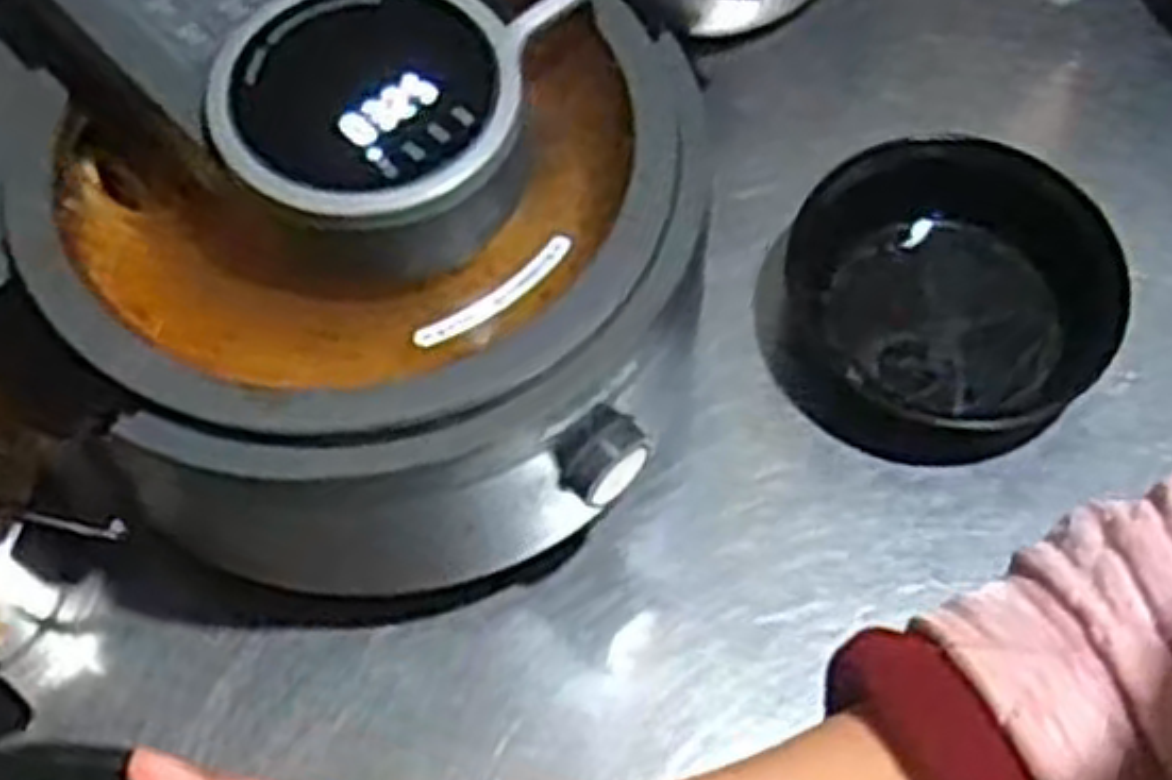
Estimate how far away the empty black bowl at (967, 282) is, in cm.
81.0
